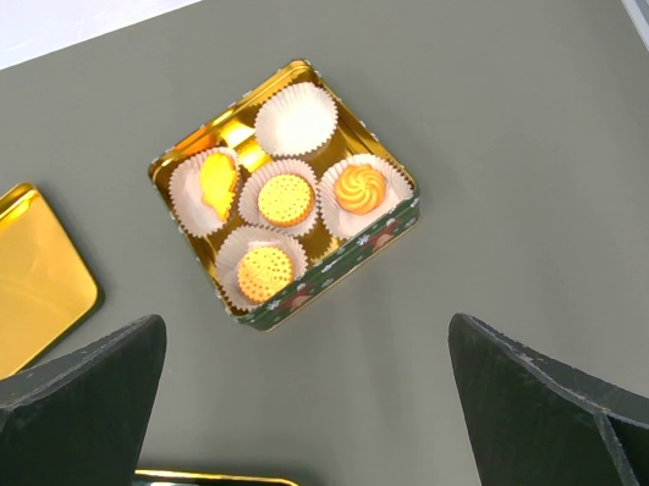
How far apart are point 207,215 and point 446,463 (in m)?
0.28

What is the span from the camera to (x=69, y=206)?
1.583ft

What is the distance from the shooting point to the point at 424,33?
0.46 metres

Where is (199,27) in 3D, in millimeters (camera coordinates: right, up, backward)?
(-137, 236, -528)

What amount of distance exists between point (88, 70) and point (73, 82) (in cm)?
2.2

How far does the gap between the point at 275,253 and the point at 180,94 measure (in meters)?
0.22

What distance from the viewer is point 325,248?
39.9 cm

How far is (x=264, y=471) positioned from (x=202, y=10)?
0.48 meters

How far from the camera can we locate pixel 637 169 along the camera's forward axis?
373mm

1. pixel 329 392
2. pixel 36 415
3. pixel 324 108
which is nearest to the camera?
pixel 36 415

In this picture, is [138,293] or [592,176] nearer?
[592,176]

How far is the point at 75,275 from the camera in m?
0.45

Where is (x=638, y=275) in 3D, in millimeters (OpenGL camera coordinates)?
(228, -24, -347)

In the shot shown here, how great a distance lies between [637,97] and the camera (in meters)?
0.39

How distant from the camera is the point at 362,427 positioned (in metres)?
0.35

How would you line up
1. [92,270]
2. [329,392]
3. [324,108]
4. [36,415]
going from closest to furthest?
[36,415]
[329,392]
[324,108]
[92,270]

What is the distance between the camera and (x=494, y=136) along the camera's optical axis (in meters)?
0.41

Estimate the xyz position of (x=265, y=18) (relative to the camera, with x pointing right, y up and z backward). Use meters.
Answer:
(-0.062, 0.237, -0.511)

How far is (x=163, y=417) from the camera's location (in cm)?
38.6

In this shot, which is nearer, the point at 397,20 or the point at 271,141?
the point at 271,141

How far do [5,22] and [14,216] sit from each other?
22.0 cm

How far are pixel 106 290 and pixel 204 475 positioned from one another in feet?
0.64
